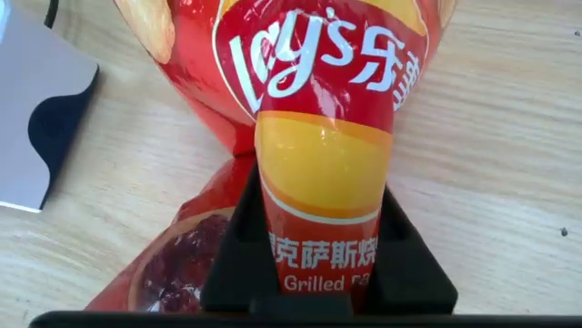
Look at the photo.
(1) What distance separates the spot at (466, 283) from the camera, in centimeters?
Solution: Roughly 15.7 cm.
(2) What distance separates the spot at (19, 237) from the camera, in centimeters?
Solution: Roughly 19.2 cm.
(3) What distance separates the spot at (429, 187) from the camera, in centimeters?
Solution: Roughly 17.0 cm.
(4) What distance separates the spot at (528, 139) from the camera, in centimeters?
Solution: Roughly 17.1 cm.
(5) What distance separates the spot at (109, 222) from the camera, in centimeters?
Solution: Roughly 19.0 cm.
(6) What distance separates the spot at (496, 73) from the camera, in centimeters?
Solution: Roughly 18.2 cm.
